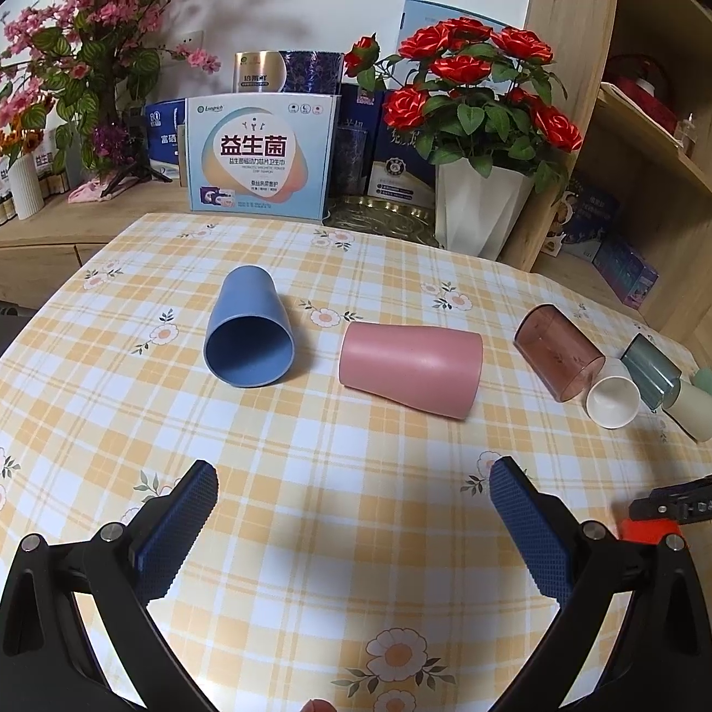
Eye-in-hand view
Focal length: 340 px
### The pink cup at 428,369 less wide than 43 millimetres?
no

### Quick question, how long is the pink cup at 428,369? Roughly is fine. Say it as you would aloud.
one hundred four millimetres

